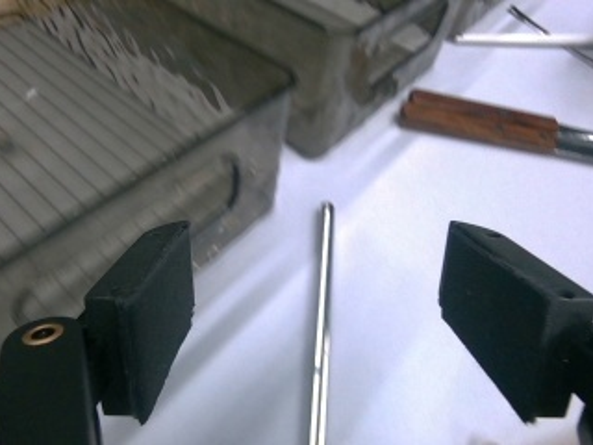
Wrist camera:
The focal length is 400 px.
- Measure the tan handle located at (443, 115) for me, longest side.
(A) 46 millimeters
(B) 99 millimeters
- (B) 99 millimeters
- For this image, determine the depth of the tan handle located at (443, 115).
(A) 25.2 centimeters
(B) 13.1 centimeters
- (A) 25.2 centimeters
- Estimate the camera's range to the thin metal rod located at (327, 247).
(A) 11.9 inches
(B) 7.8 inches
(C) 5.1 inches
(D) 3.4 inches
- (B) 7.8 inches
